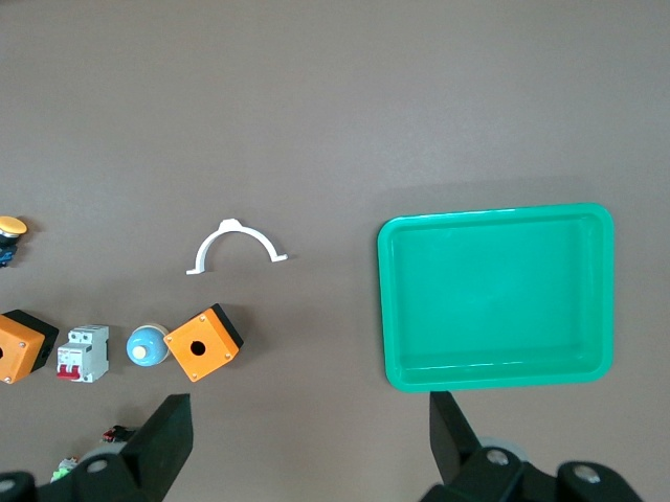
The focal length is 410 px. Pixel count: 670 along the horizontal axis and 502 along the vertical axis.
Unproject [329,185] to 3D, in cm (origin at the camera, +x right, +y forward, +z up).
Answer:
(-1.2, 59.9, 9.9)

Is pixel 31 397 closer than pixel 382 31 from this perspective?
No

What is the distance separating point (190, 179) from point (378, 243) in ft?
0.971

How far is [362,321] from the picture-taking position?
2.042 ft

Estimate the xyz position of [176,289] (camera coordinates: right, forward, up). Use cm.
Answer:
(-24.9, 62.5, -5.7)

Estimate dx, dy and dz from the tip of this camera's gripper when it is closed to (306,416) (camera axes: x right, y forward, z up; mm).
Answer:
(-39, 480, -202)

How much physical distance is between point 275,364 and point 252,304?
0.333 ft

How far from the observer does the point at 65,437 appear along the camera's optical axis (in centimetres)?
66.2

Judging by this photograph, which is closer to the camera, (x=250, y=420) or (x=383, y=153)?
(x=383, y=153)

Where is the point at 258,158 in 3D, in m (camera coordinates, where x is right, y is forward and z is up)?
(-0.117, 0.597, 0.139)

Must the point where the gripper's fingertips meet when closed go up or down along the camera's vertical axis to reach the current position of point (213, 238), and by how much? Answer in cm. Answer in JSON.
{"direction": "up", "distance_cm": 8.0}

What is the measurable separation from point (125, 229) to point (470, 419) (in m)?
0.613

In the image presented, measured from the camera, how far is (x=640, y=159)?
22.79 inches

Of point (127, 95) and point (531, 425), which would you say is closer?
point (127, 95)

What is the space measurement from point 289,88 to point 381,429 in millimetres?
541

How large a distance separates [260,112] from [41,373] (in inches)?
21.54

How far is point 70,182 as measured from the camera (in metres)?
0.610

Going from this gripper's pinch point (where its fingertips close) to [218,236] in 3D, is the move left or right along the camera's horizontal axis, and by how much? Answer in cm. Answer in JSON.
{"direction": "left", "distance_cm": 16.9}

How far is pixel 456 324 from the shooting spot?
2.026 feet

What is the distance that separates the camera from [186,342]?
0.569 meters

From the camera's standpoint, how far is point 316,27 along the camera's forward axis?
22.50 inches

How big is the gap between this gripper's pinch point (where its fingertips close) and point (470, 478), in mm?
80

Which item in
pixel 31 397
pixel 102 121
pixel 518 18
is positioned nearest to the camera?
pixel 518 18

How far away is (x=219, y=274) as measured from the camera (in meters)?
0.620

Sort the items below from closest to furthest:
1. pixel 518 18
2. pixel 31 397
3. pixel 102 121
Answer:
pixel 518 18 < pixel 102 121 < pixel 31 397

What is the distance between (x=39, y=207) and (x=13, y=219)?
37mm

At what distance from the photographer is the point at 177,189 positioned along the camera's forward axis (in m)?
0.606
